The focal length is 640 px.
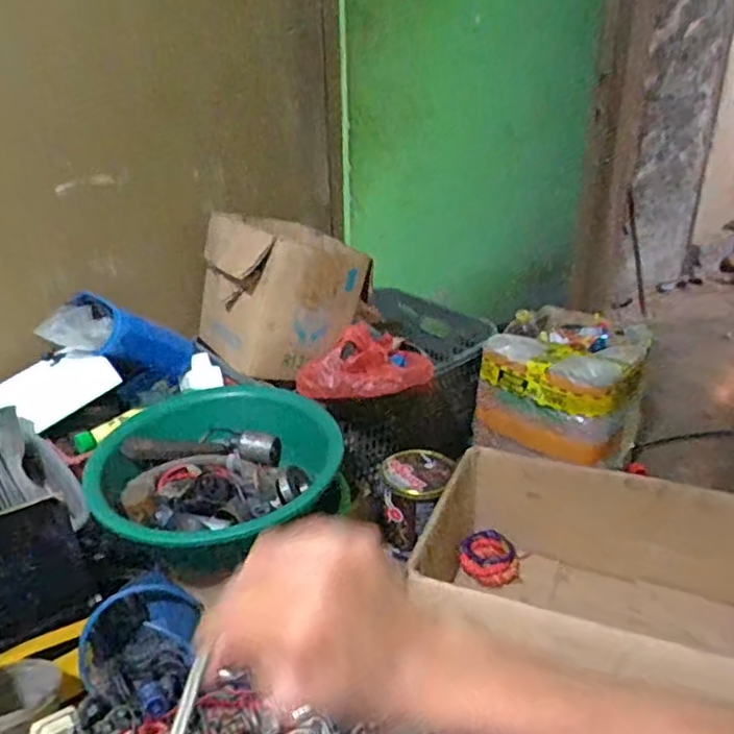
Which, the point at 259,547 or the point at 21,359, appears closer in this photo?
the point at 259,547

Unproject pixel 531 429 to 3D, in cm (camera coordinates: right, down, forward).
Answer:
(32.2, 12.2, 125.9)

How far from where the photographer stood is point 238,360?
3.941ft

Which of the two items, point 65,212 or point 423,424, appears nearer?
point 65,212

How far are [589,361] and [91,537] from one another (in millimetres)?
892

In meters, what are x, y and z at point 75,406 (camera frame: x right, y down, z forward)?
(-0.470, 0.063, 1.037)

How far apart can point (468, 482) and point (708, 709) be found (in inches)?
33.22

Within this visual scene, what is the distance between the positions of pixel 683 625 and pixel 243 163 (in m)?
1.18

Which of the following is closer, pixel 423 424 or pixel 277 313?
pixel 277 313

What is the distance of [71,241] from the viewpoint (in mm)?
1151

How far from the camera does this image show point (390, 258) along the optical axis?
1789 millimetres

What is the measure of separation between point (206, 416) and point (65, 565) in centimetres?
30.7

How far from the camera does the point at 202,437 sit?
106.1cm

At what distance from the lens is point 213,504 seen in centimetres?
92.6

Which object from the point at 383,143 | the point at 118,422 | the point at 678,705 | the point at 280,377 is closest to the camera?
the point at 678,705

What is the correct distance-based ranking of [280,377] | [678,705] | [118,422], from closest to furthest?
[678,705]
[118,422]
[280,377]

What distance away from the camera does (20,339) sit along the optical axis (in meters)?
1.12

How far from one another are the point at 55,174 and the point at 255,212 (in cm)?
41.7

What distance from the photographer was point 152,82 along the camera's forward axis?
117.1cm

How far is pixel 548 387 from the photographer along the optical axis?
1.20 metres

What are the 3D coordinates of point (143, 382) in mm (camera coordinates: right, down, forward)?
(-409, 28, 1175)

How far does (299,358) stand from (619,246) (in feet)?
6.17

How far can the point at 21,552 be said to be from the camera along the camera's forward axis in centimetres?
85.8
